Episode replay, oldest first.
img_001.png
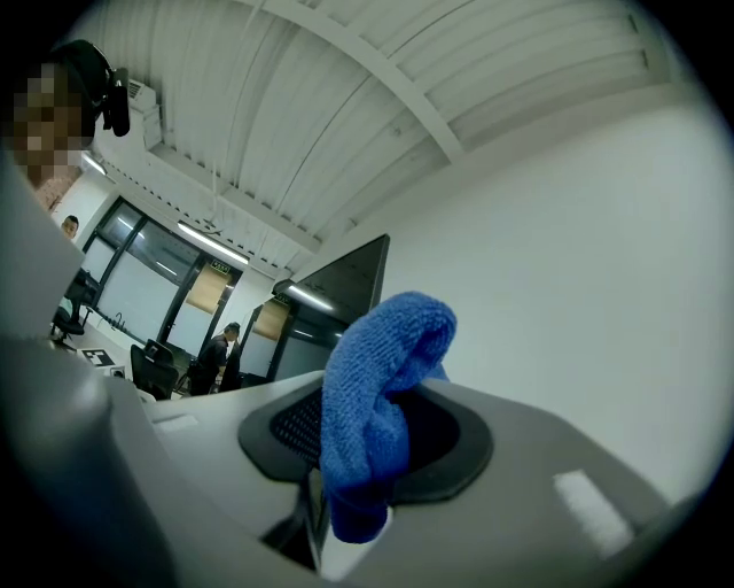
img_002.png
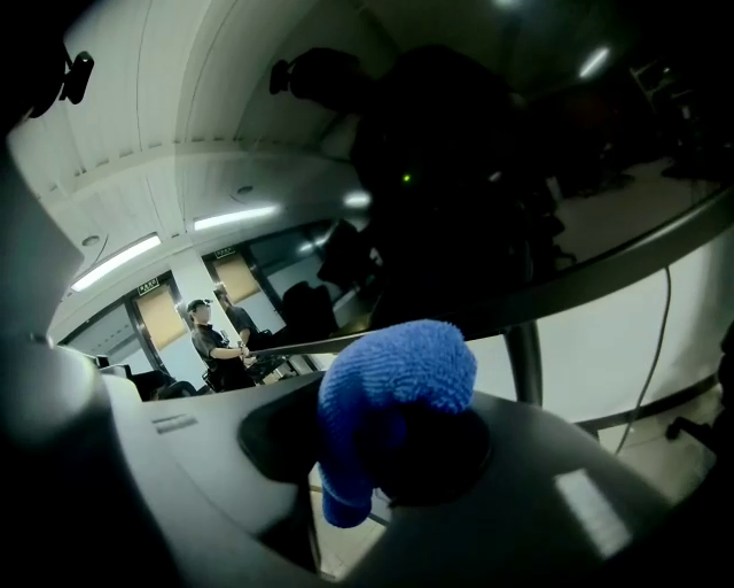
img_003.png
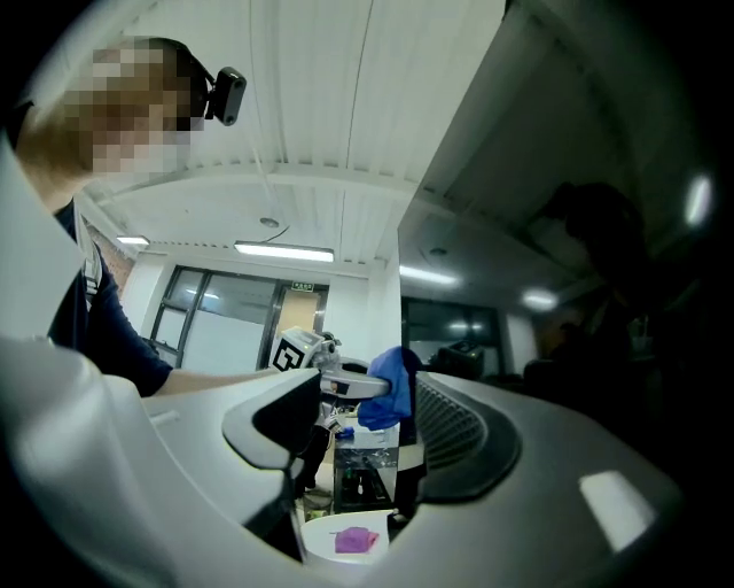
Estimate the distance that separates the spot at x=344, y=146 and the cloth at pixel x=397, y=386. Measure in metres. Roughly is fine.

1.6 m

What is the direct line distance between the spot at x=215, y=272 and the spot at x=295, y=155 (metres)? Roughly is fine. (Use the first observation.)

2.9 m

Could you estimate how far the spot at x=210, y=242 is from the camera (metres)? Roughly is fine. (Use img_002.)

2.0 m

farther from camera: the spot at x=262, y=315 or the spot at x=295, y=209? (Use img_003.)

the spot at x=262, y=315

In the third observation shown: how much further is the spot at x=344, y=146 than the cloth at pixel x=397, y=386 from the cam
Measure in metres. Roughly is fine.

1.0 m

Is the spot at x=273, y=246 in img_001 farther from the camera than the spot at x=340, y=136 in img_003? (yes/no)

yes

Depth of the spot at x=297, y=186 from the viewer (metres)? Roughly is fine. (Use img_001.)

1.5 m

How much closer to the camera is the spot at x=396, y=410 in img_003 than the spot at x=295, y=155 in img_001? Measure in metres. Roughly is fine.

1.0 m

